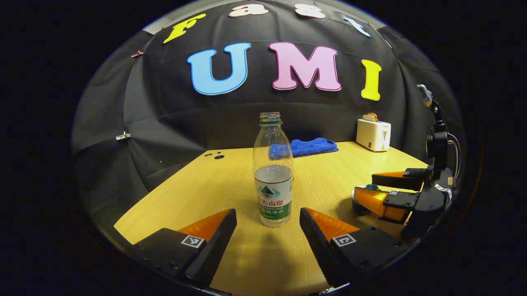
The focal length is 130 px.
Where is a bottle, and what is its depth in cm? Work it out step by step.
Position in the image: (271, 150)
Edges: (253, 170), (292, 169)
Size in the image = √((292 - 253)² + (170 - 169)²) = 39 px
Real size ≈ 5.4 cm
Distance = focal length · real size / size in the image = 130 · 5.4 / 39 = 18.0 cm
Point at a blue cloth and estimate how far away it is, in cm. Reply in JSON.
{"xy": [319, 146], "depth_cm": 55.9}
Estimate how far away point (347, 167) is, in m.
0.40
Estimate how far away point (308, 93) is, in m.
0.54
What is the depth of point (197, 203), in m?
0.29
